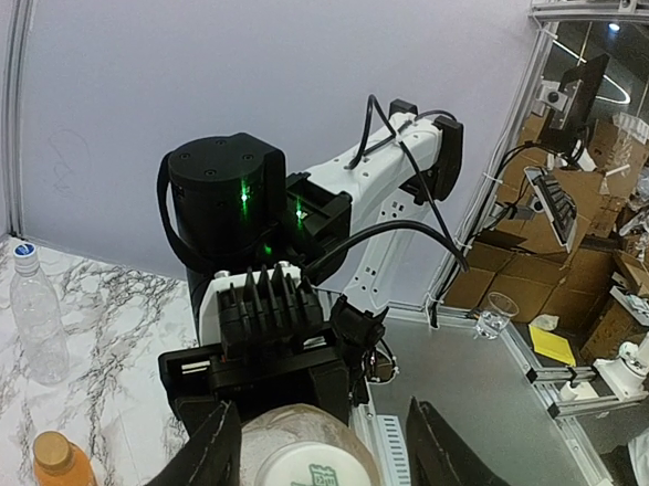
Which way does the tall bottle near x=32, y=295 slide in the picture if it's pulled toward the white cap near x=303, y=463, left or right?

right

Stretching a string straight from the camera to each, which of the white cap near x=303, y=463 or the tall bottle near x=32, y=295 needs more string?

the tall bottle

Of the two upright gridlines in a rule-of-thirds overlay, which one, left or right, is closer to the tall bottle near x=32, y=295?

left

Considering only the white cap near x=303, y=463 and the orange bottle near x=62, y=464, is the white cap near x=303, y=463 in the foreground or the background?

the foreground

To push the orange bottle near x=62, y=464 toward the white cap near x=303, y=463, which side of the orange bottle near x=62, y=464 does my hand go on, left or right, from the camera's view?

left

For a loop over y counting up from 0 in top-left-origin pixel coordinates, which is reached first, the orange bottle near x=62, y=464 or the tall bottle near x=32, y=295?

the tall bottle

